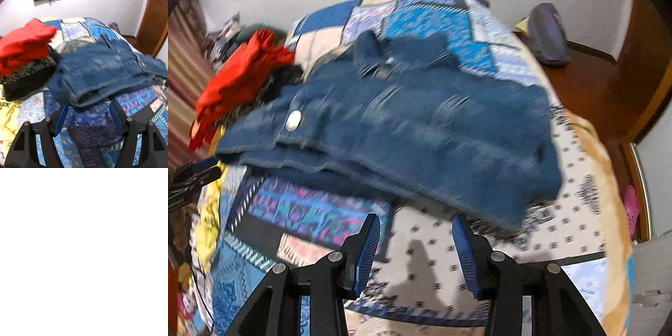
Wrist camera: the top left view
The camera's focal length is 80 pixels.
- Find the real distance, not the image one, between the spot at column 47, row 38 and the patchwork bedspread seen at column 88, row 126. I need it in cm. Answer in JSON.
- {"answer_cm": 22.5}
- How far would I have to move to get from the spot at column 64, row 138 to the spot at column 21, row 91 in a straight line? I need it in cm. Answer in JSON.
- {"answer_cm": 21.7}
- does the patchwork bedspread seen at column 88, row 126 sit further than 7 centimetres away from the lens
Answer in JSON.
- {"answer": true}
- is the spot at column 149, row 104 more distant from the lens than the spot at column 90, row 30
Answer in JSON.
- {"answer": false}
- From the spot at column 90, row 30, how far is the spot at column 149, row 104? I need it in cm. Answer in JSON.
- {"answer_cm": 50.9}
